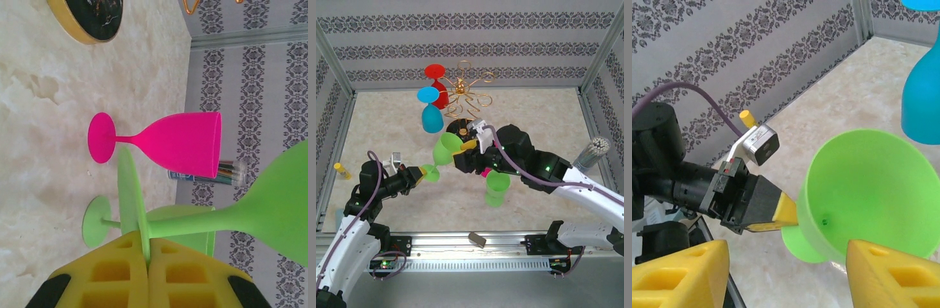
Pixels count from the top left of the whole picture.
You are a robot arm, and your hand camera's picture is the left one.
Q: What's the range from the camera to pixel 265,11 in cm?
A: 75.6
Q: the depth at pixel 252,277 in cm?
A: 74.8
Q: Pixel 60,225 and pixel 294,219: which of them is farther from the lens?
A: pixel 60,225
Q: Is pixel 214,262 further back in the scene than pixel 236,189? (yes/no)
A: No.
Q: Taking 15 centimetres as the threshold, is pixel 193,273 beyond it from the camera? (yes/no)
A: No.
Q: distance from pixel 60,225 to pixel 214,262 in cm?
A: 26.5
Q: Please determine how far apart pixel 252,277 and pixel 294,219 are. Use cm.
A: 77.3
